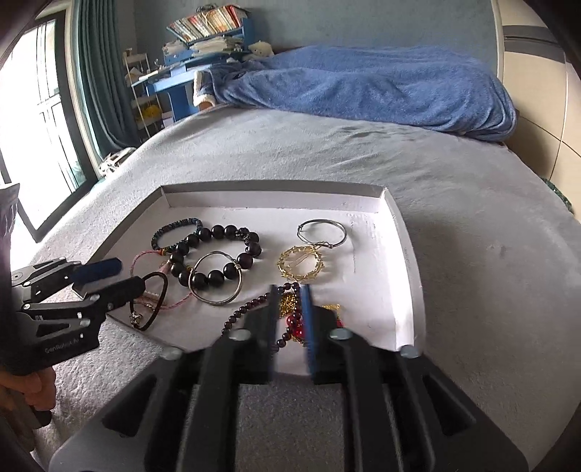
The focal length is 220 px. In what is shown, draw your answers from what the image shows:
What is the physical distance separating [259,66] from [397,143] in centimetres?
92.4

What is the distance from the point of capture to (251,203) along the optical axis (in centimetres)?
26.4

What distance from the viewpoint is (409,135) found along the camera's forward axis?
0.502 m

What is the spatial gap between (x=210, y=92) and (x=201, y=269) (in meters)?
0.932

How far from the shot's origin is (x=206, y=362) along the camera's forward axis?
61mm

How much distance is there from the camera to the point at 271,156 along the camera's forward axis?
404 mm

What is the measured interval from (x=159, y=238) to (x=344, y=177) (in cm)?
27.4

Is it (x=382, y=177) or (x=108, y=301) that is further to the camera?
(x=382, y=177)

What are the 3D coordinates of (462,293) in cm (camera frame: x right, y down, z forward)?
(16.0, 5.1, 15.4)

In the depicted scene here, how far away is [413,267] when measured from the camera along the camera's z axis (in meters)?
0.142

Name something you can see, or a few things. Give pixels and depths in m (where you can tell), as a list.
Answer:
- dark red bead bracelet (248,304)
- white tray (406,254): 0.156 m

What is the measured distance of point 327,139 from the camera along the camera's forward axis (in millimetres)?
454

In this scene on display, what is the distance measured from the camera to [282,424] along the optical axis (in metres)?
0.102

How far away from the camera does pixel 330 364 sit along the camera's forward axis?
0.218 ft

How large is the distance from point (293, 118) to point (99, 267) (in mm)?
695

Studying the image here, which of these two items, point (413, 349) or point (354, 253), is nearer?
point (413, 349)

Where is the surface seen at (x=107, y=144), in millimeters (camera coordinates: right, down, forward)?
(-1493, -779, 1275)

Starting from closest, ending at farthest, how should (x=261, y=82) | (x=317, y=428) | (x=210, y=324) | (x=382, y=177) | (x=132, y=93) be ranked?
(x=317, y=428) → (x=210, y=324) → (x=382, y=177) → (x=261, y=82) → (x=132, y=93)
